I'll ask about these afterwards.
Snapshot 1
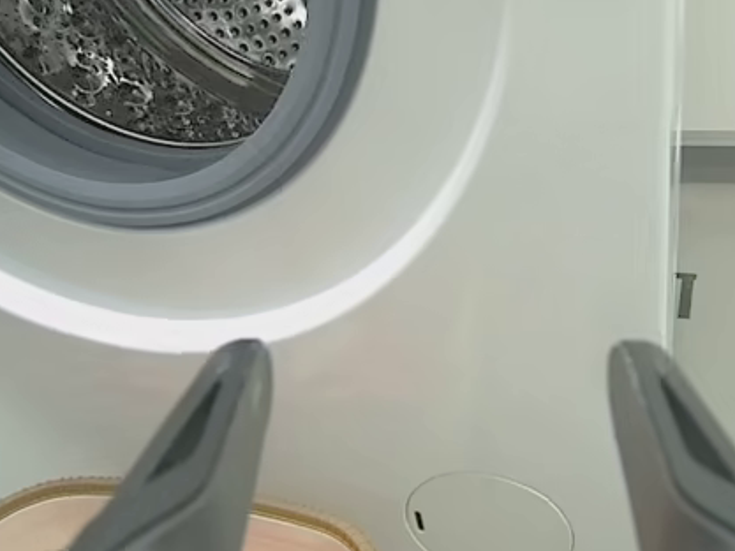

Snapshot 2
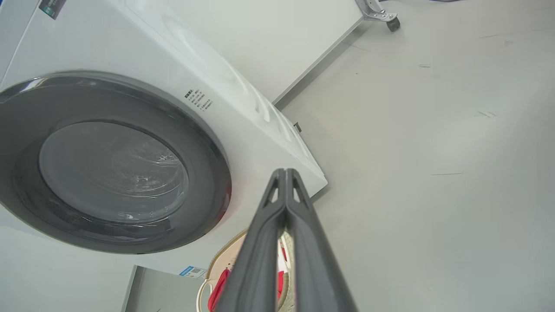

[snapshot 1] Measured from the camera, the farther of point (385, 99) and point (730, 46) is point (730, 46).
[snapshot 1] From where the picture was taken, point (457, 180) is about 41.5 centimeters away.
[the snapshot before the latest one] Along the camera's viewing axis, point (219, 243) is 50.2 centimeters out.
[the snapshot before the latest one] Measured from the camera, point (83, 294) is 55.6 centimeters away.
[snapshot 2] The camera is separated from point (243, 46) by 90.4 centimeters.
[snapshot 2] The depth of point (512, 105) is 41.4 centimeters.
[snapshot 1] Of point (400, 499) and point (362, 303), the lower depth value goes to point (362, 303).
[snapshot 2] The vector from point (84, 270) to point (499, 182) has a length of 137.3 centimeters.
